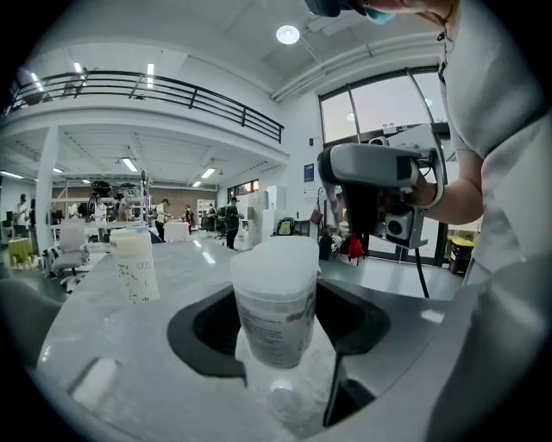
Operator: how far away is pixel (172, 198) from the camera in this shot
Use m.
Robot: 4.655 meters
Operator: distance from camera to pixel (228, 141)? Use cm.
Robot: 236.3 centimeters
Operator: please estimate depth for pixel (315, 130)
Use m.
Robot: 2.880 meters
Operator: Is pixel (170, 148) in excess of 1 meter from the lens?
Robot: Yes
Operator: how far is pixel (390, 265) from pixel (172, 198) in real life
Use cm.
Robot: 736.1 centimeters
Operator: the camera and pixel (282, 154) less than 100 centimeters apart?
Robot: No
